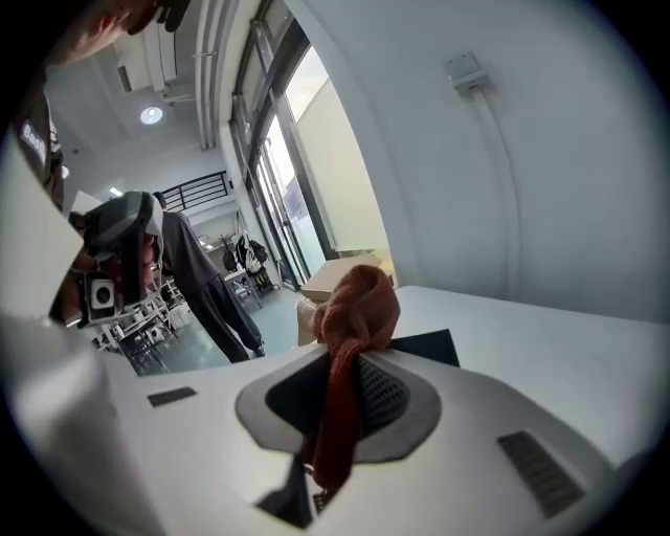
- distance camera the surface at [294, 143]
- 1.209 metres
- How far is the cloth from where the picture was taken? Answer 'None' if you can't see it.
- 0.101 metres
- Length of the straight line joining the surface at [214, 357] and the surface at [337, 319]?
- 2.891 metres
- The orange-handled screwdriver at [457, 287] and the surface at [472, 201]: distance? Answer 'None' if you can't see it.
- None
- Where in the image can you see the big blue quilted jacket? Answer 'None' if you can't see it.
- None
